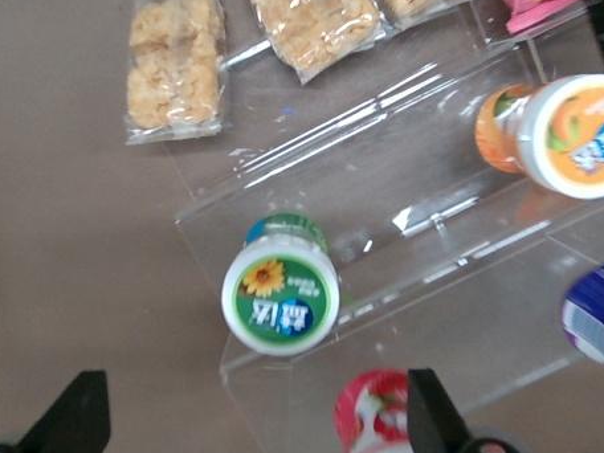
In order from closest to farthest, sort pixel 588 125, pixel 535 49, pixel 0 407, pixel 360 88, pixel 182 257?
pixel 588 125 → pixel 535 49 → pixel 360 88 → pixel 182 257 → pixel 0 407

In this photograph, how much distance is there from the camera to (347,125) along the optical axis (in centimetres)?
38.4

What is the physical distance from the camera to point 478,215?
0.369 metres

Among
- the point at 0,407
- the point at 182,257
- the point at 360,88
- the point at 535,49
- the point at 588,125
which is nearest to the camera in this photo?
the point at 588,125

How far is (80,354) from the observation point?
1.405 feet

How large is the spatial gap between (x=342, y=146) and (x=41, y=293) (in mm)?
273

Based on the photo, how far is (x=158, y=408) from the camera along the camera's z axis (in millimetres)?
438

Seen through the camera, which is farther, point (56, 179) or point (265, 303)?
point (56, 179)

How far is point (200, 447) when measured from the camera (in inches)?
17.51

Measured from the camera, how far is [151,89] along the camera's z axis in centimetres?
33.8

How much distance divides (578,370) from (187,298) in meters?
0.328

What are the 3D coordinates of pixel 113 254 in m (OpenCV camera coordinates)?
(-0.152, 0.023, 0.411)

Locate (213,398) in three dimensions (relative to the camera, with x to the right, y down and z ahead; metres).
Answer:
(-0.074, 0.144, 0.435)

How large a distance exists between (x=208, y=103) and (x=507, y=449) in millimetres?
284

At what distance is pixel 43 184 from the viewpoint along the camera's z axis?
15.74 inches

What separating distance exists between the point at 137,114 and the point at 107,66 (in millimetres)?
73

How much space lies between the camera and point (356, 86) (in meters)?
0.379

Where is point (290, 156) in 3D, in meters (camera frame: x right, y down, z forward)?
(-0.009, -0.053, 0.389)

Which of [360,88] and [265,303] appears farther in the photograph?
[360,88]

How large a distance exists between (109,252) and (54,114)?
11.6 centimetres

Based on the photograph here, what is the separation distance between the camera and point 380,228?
39.6 centimetres

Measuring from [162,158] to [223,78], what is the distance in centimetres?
8.5

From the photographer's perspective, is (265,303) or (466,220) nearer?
(265,303)
